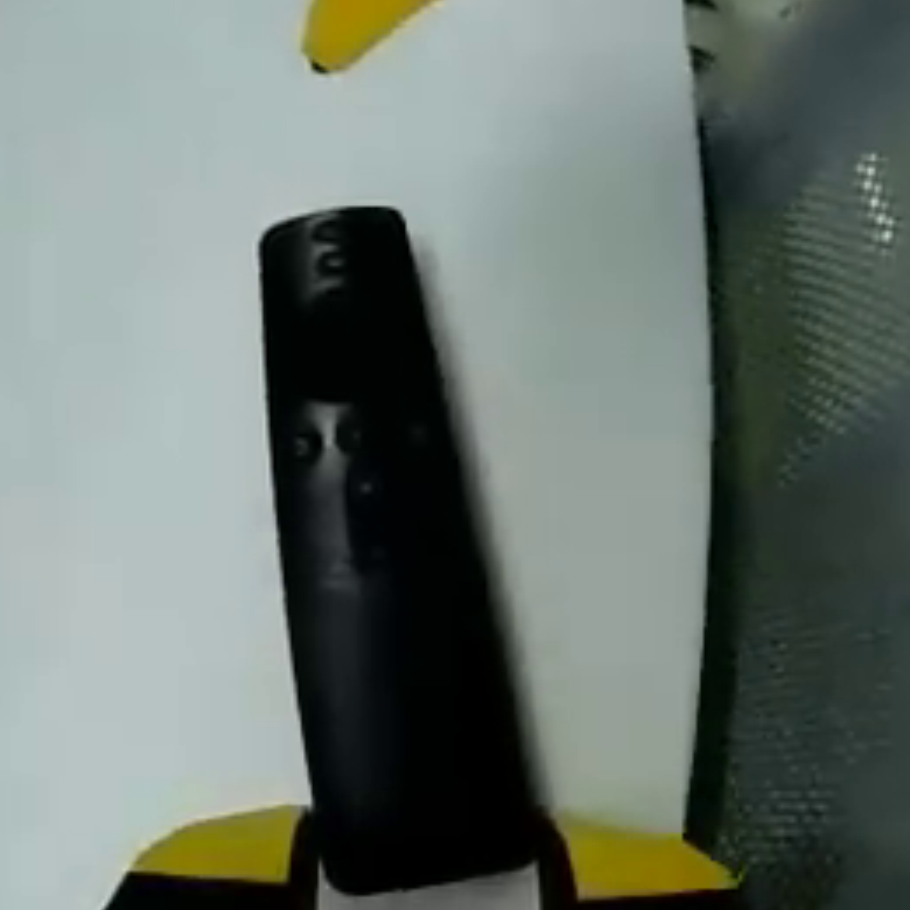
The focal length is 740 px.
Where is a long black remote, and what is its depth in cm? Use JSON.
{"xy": [421, 796], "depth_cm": 10.7}
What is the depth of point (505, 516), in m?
0.154
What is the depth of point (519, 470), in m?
0.159
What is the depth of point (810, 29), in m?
0.167
